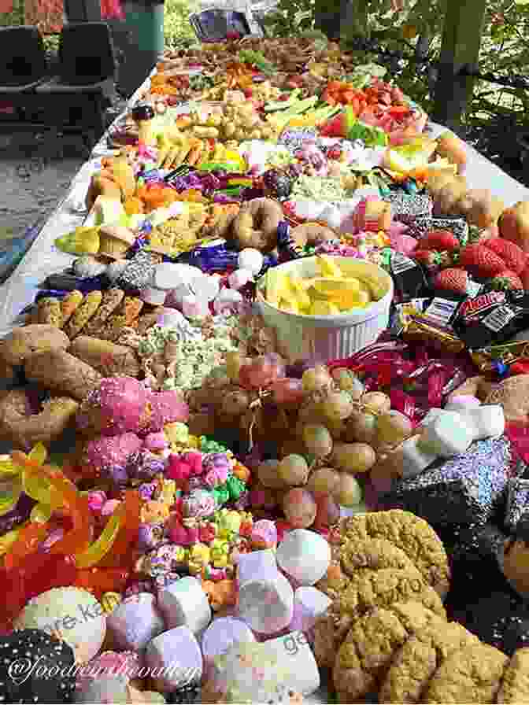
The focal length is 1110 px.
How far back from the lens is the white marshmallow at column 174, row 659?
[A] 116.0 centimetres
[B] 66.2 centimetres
[B] 66.2 centimetres
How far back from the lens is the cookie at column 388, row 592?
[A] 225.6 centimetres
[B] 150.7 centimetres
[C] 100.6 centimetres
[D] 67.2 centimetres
[D] 67.2 centimetres
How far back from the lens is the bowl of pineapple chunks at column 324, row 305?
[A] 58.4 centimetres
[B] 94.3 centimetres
[B] 94.3 centimetres
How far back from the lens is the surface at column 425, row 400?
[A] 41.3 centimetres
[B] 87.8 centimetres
[B] 87.8 centimetres
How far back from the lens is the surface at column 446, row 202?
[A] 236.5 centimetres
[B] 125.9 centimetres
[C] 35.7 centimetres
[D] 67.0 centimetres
[B] 125.9 centimetres
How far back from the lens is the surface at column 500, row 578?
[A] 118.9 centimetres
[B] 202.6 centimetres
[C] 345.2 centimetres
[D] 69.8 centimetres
[D] 69.8 centimetres
